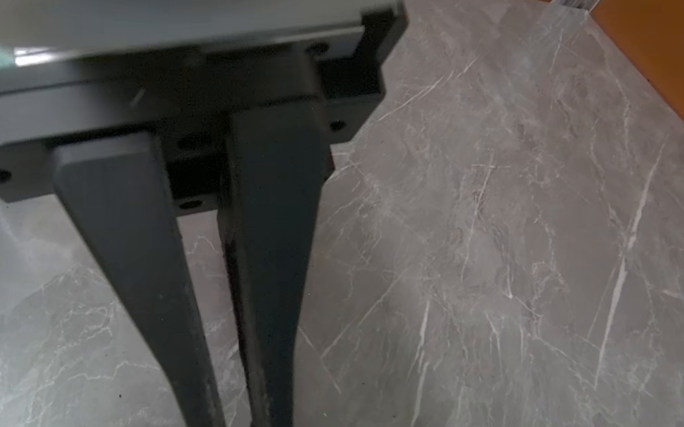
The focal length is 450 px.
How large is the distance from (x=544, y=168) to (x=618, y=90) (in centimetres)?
22.8

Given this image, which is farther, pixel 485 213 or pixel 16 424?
pixel 485 213

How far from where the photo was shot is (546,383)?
11.80 inches

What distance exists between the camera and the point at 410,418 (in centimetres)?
25.0

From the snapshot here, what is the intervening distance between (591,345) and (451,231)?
11.4 cm

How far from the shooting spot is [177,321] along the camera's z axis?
84 millimetres

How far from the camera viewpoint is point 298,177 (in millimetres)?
92

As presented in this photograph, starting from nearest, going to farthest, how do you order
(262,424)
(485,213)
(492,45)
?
(262,424)
(485,213)
(492,45)

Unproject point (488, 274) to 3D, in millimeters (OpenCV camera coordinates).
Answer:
(99, 42, 340)

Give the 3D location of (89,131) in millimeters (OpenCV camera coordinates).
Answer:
(-46, -14, 77)

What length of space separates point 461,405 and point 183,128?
0.237 m

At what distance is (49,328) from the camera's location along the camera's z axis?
7.91 inches

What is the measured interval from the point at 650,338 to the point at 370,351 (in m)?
0.221

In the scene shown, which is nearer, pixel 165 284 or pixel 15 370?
pixel 165 284

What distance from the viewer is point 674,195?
0.501 m

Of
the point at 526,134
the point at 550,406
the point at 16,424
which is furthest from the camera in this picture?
the point at 526,134

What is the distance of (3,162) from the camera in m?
0.076

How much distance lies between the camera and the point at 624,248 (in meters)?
0.417

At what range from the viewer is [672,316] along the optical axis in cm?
38.5

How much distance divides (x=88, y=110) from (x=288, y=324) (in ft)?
0.181

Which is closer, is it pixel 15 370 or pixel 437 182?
pixel 15 370

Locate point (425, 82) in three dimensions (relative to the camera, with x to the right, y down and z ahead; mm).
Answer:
(74, -116, 469)

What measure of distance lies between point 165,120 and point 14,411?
0.582 feet
